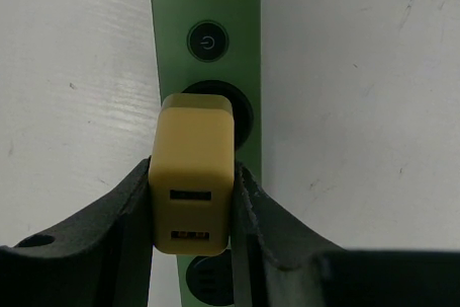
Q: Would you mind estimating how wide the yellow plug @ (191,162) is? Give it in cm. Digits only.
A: 2.6
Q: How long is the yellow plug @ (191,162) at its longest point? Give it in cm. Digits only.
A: 5.7
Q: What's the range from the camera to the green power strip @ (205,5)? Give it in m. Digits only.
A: 0.163
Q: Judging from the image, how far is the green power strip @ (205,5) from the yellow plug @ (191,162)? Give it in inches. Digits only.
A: 2.8
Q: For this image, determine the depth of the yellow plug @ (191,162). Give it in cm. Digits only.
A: 12.3
